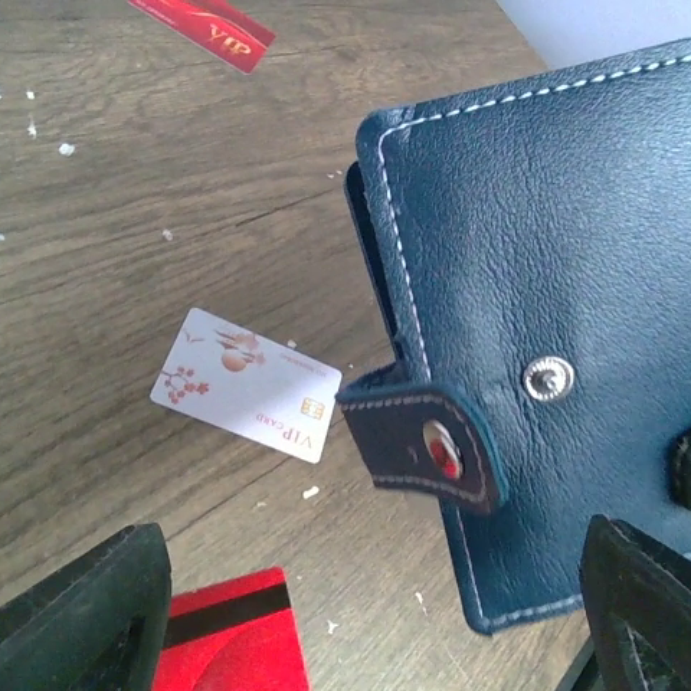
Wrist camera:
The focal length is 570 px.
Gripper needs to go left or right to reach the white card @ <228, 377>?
left
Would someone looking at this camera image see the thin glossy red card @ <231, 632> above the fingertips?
nope
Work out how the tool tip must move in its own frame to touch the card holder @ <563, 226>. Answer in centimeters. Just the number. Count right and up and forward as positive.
3.2, 5.0, 2.4
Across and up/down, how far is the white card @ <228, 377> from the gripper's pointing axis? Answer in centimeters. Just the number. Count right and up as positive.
-7.1, -5.7
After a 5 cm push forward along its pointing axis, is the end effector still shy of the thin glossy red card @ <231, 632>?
yep
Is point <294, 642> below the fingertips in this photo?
yep
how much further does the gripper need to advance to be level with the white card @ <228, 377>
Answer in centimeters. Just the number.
17.3
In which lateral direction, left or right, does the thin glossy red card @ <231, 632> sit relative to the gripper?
left
